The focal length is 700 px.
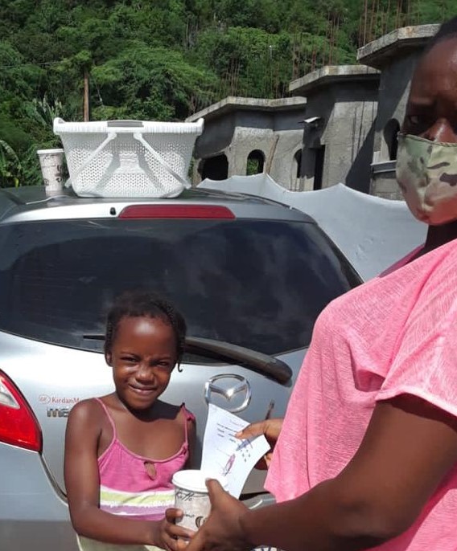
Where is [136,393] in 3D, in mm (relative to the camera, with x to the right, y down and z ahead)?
(-273, 351, 2066)

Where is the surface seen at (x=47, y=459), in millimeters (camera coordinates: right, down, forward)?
(-571, 581, 2197)

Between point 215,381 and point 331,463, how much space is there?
110cm

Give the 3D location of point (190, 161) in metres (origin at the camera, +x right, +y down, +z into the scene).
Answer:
(-0.17, -0.52, 3.17)

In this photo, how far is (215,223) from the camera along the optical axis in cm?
280

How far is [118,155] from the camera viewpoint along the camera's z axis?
3.00 meters

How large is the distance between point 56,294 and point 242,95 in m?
18.8

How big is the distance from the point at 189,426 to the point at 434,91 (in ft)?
4.62

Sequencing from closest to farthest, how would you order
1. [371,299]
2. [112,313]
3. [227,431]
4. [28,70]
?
[371,299] < [227,431] < [112,313] < [28,70]

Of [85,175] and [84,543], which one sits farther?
[85,175]

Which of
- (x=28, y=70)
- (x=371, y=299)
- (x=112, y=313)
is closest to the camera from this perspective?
(x=371, y=299)

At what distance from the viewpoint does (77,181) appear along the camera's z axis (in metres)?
2.95

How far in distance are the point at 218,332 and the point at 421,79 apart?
1.49 m

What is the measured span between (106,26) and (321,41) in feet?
72.2

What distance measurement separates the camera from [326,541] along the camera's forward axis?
1.08m

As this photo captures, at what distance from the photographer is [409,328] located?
1020 millimetres

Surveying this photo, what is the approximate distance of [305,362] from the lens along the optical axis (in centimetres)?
129

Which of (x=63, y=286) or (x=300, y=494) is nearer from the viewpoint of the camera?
(x=300, y=494)

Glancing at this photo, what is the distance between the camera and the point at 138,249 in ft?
8.80

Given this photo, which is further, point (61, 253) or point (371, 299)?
point (61, 253)

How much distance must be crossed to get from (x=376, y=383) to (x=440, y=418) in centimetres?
15

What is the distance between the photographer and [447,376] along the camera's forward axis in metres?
0.96

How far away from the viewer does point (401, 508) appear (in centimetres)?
99
